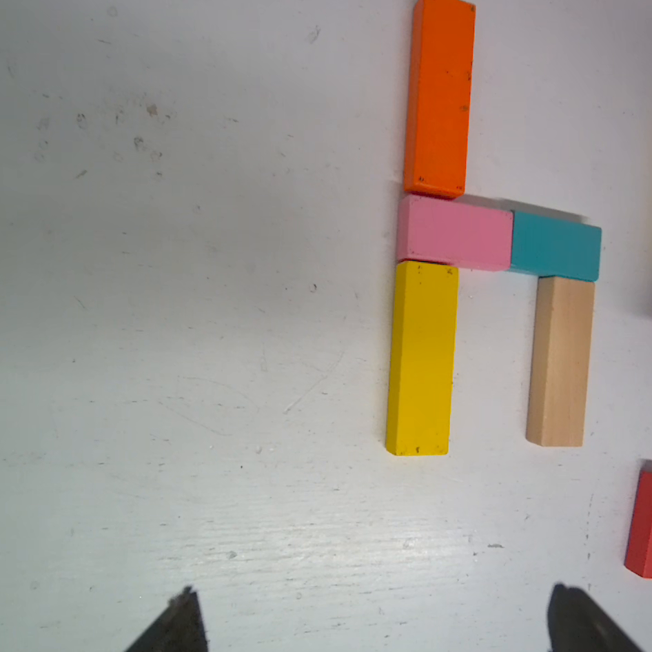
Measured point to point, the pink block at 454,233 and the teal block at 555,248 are 6 cm apart.
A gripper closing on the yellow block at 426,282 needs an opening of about 3 cm.
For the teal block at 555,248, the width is 3 cm.
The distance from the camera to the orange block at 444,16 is 22 cm.
